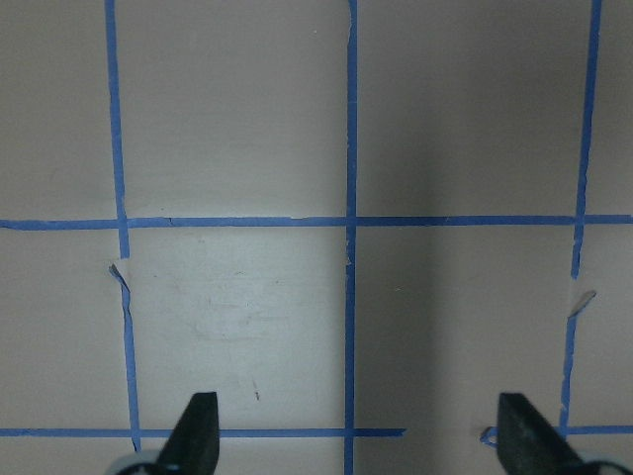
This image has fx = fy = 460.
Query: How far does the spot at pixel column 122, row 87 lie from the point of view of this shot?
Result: 18.3 in.
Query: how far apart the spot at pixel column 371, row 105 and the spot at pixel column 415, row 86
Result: 1.9 in.
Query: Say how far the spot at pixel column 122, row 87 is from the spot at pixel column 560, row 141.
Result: 17.8 in.
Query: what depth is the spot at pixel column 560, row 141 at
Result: 18.6 in.
